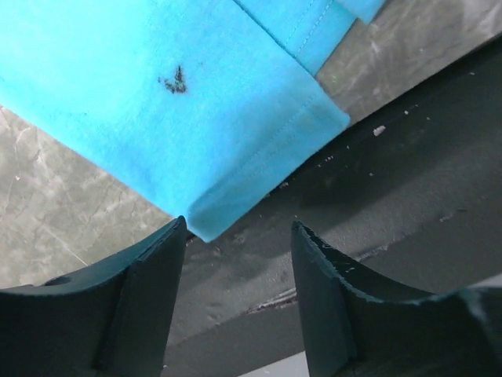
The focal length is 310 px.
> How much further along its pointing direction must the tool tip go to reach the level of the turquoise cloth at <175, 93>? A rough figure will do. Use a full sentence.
For the fingertips to be even with the turquoise cloth at <175, 93>, the arm must advance 0.04 metres.
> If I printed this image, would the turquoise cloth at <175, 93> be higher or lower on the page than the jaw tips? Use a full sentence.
In the image, the turquoise cloth at <175, 93> appears higher than the jaw tips.
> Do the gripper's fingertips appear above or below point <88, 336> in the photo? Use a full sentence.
The gripper's fingertips appear above point <88, 336> in the photo.
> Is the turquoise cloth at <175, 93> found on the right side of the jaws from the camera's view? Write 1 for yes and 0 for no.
0
